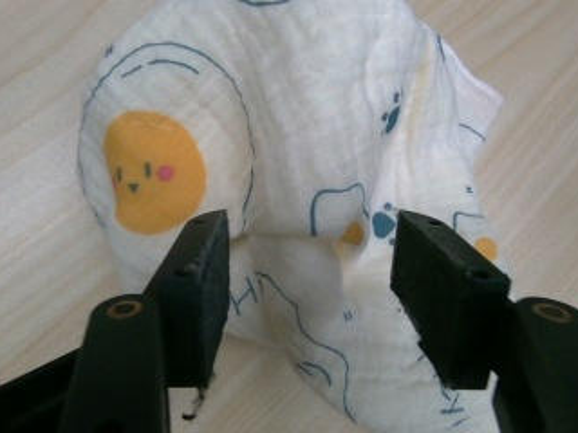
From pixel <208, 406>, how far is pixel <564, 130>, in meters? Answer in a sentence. The Euclidean distance from pixel <208, 406> to pixel <564, 130> measures 0.198 m.
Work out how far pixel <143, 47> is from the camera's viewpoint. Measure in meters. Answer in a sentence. In this image, the depth of pixel <143, 47> is roughly 0.112 m.
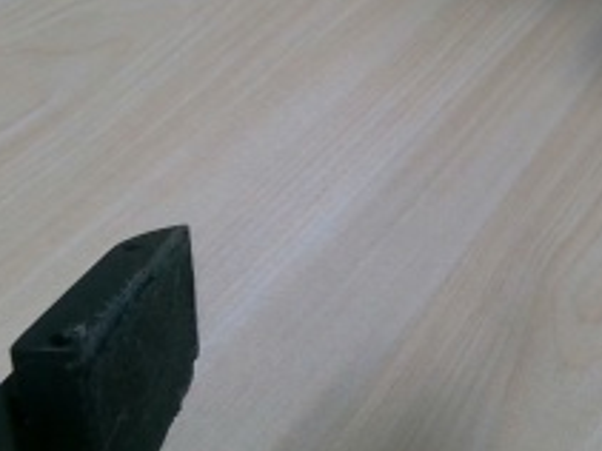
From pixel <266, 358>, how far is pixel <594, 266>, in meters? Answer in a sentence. The Euclidean distance from pixel <266, 358> to pixel <594, 266> measures 0.090 m.
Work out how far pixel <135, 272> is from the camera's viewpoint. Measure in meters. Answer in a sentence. In this image, the depth of pixel <135, 272> is roughly 0.082 m.
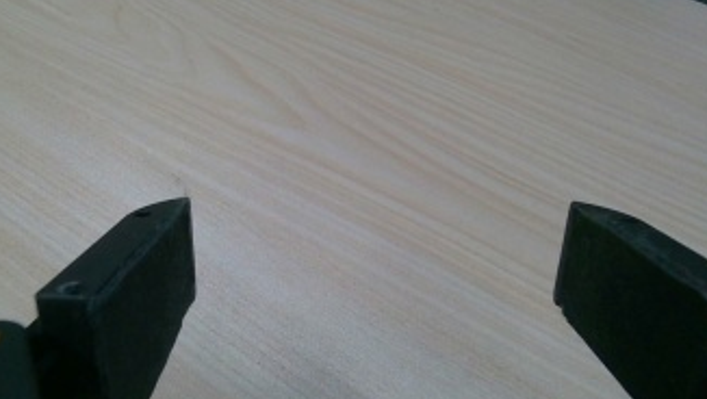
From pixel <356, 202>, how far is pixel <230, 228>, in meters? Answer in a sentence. The Euclidean distance from pixel <356, 202> to pixel <230, 228> measures 0.048 m.
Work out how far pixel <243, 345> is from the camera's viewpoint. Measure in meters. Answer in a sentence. In this image, the depth of pixel <243, 345> is roughly 0.134 m.
